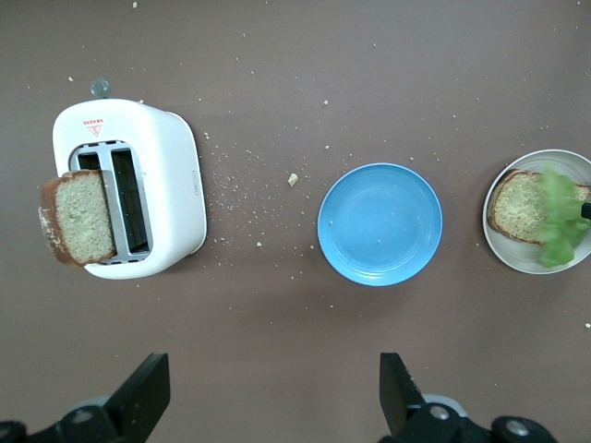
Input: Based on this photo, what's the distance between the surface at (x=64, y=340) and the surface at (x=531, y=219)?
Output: about 0.821 metres
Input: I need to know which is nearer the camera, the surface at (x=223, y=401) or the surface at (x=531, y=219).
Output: the surface at (x=531, y=219)
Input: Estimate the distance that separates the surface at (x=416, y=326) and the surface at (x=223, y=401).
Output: about 0.374 metres
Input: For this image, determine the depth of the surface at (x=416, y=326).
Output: about 0.613 metres
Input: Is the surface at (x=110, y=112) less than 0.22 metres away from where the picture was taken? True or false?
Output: false
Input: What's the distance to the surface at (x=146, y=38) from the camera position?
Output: about 0.550 metres
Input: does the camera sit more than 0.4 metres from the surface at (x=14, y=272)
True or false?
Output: true
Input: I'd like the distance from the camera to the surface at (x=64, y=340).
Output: about 0.638 metres
